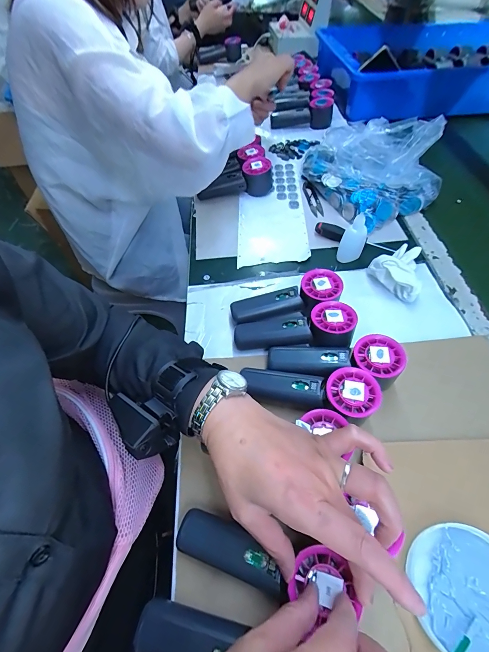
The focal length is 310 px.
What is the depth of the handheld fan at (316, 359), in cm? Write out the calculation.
Endpoints: (270, 348), (402, 372)
Actual size ≈ 16.4 cm
Size in the image = √((402 - 270)² + (372 - 348)²) = 134 px
Distance = focal length · actual size / size in the image = 310 · 16.4 / 134 = 37.9 cm
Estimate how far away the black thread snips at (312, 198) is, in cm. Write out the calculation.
Endpoints: (304, 180), (317, 216)
Actual size ≈ 7.7 cm
Size in the image = √((317 - 304)² + (216 - 180)²) = 38 px
Distance = focal length · actual size / size in the image = 310 · 7.7 / 38 = 62.8 cm
